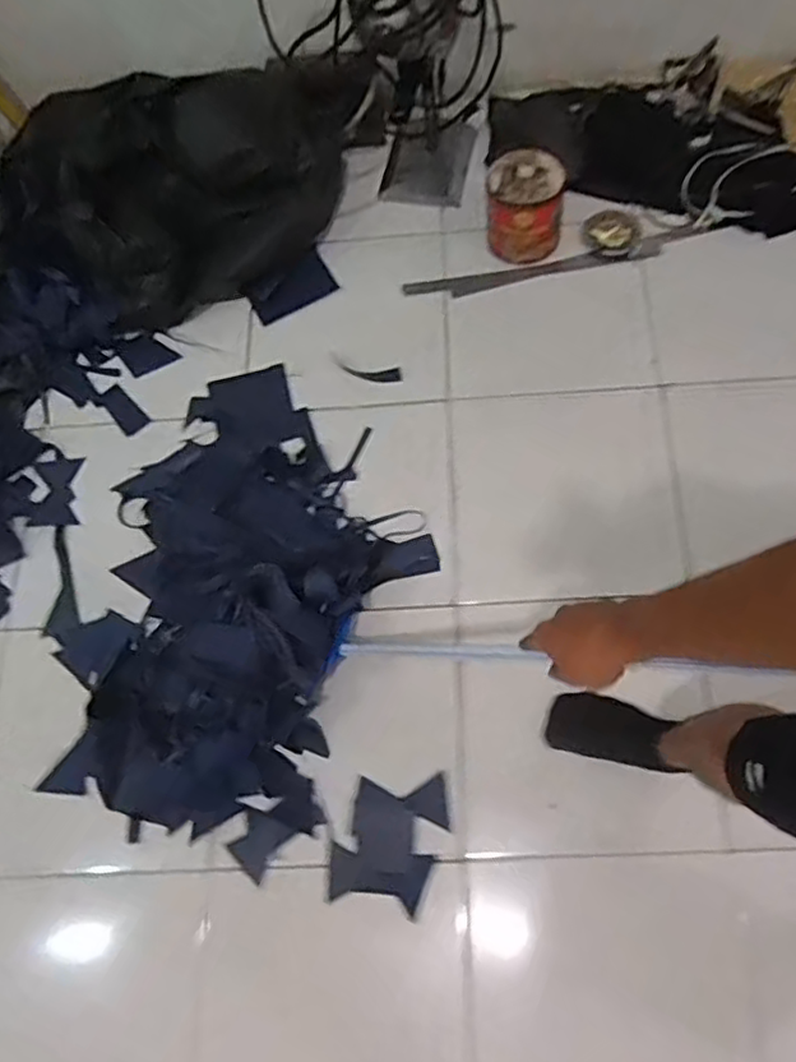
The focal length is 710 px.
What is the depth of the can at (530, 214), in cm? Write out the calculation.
Endpoints: (525, 148), (525, 265)
Actual size ≈ 22.8 cm
Size in the image = 265 − 148 = 117 px
Distance = focal length × actual size ÷ size in the image = 710 × 22.8 ÷ 117 = 138.4 cm
